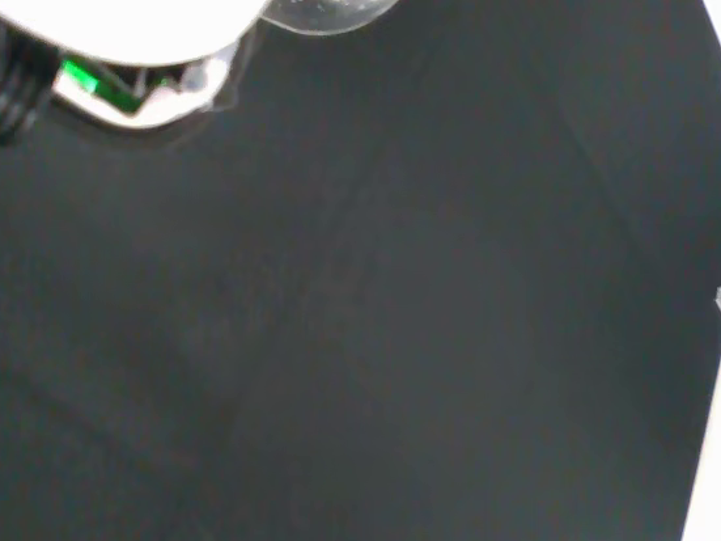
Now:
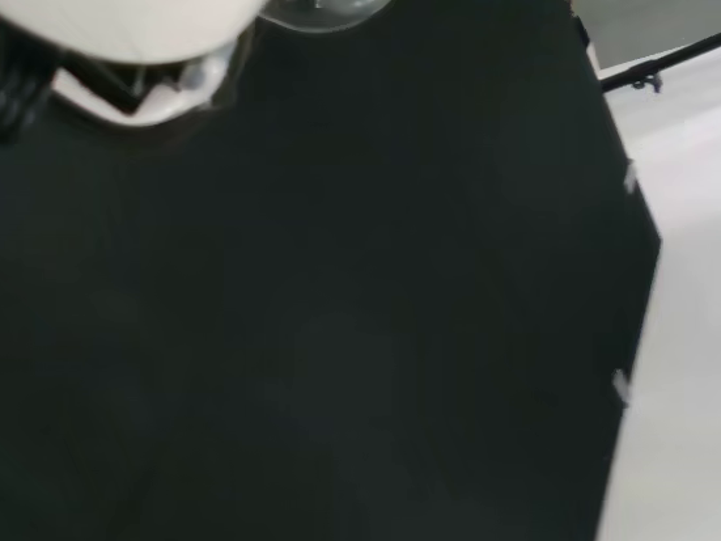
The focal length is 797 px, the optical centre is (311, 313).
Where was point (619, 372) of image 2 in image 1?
out of view
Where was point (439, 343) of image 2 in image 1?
[527, 265]
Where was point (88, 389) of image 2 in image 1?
[167, 322]
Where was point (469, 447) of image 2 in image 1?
[563, 373]
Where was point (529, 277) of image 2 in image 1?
[622, 191]
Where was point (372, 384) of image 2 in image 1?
[458, 310]
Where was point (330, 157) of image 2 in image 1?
[403, 69]
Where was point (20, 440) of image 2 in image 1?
[103, 375]
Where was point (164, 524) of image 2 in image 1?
[252, 456]
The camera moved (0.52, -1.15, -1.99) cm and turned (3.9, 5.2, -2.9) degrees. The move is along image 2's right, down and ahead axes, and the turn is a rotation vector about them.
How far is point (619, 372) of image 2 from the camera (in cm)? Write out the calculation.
In image 1: out of view, so can't triangulate
Estimated depth: about 88.4 cm
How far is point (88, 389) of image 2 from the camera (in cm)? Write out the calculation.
In image 1: (167, 322)
Lens distortion: small
Without the rotation = (167, 322) rotated by (-3.9, -5.2, 2.9) degrees = (89, 368)
Disparity in y = 368 - 389 = -21 px
Pixels from centre = 368 - 313 = 55 px
Depth = (focal length * move down - pixels from centre * move ahead) / disparity = (797 * (-1.15) - 55 * (-1.99)) / (-21) = (-916.55 - (-109.45)) / (-21) = -807.1 / (-21) = 38.4 cm
